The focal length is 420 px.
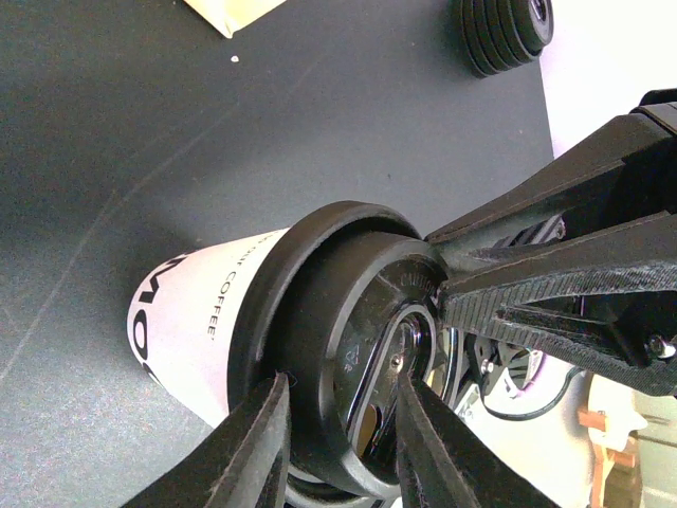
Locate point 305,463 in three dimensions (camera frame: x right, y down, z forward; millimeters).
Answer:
(-8, 49, 99)

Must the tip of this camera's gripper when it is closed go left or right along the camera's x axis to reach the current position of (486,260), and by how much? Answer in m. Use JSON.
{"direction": "right", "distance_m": 0.049}

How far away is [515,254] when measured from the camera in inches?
5.77

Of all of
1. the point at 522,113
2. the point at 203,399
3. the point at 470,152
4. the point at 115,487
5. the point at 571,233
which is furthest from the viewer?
the point at 522,113

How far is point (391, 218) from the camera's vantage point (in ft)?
0.418

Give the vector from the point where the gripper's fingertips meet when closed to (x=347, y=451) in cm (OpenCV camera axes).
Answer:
(0.1, 1.2, 0.0)

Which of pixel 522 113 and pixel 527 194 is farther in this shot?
pixel 522 113

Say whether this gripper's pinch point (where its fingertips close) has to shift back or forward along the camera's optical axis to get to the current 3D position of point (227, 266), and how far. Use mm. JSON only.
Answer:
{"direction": "forward", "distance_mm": 30}

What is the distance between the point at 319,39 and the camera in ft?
0.868

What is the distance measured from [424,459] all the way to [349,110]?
25.6cm

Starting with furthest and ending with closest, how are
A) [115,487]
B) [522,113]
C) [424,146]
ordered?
1. [522,113]
2. [424,146]
3. [115,487]

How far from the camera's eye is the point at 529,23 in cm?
36.1

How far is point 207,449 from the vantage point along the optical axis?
61 mm

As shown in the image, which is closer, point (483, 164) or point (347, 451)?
point (347, 451)

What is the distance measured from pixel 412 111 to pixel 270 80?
0.471 feet

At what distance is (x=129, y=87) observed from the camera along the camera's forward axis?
0.181 m

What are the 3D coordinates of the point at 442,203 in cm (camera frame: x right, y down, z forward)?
(9.2, -4.8, 37.6)

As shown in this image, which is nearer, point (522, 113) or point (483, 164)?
point (483, 164)

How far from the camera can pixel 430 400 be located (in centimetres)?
7.7

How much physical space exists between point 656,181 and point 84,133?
0.686 ft

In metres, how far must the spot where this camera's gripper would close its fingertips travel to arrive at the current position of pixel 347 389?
0.008

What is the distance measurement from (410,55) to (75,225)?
11.09 inches

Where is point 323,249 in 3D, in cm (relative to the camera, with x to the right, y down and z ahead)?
(-0.5, -0.2, 11.0)

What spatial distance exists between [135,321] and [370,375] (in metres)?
0.111

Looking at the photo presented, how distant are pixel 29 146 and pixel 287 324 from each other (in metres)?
0.133

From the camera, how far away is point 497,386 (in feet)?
1.467

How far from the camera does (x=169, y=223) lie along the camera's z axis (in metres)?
0.195
